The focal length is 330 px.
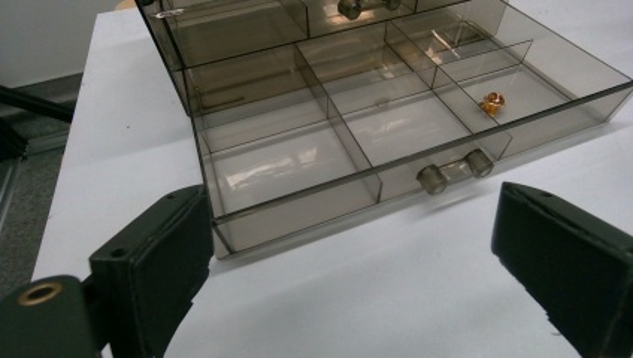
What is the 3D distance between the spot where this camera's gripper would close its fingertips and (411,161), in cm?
4.3

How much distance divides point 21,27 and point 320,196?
1397 mm

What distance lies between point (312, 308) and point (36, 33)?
1405mm

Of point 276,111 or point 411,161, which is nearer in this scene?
point 411,161

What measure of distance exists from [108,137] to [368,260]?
0.571 ft

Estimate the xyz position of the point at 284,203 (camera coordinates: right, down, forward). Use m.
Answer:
(-0.013, 0.010, 0.127)

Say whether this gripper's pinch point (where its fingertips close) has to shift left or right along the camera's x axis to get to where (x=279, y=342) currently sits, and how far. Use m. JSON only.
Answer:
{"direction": "left", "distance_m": 0.024}

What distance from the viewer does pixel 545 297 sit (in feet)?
0.244

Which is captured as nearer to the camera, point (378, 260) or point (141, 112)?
point (378, 260)

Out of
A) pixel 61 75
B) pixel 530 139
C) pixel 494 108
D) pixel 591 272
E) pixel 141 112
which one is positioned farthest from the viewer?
pixel 61 75

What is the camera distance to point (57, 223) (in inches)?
6.37

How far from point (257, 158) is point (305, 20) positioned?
8.2cm

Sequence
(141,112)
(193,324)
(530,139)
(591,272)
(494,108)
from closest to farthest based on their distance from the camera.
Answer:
(591,272), (193,324), (530,139), (494,108), (141,112)

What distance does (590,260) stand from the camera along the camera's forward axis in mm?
62

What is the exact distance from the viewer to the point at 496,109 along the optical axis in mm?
191

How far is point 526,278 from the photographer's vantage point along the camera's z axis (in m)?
0.080

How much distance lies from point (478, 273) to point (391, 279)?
0.037 metres

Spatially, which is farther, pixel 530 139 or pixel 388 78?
pixel 388 78

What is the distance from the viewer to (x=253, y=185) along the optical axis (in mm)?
171

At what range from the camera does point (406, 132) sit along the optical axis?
19.0 cm

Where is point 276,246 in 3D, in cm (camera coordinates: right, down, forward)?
(-1.8, 3.1, 14.9)

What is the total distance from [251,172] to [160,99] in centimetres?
10.0

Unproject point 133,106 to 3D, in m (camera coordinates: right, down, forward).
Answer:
(-0.125, -0.050, 0.220)

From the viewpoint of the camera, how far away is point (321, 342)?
12.3cm

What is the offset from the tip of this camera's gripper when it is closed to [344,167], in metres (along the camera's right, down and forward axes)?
(0.005, -0.014, 0.062)

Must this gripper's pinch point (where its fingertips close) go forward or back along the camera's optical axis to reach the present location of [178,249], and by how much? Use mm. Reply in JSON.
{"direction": "back", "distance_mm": 43}

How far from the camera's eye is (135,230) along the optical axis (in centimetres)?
6.5
